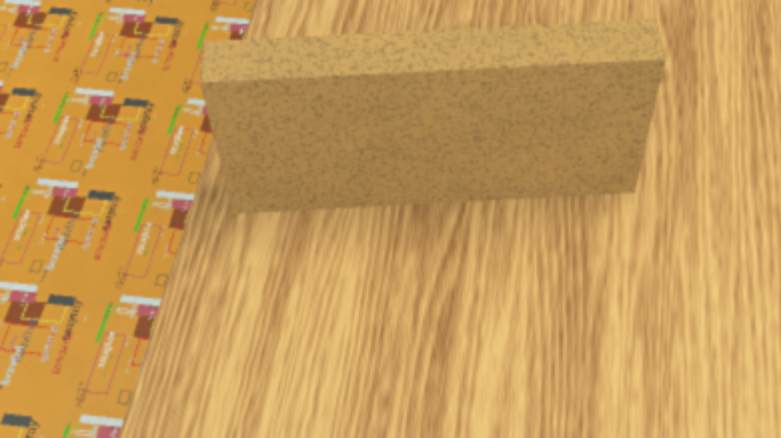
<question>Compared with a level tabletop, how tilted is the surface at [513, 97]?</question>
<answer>approx. 90°</answer>
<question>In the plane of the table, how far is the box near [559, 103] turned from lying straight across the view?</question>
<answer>approx. 2°</answer>
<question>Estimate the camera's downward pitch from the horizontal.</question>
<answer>approx. 54°</answer>
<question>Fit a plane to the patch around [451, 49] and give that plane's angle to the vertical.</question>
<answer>approx. 90°</answer>
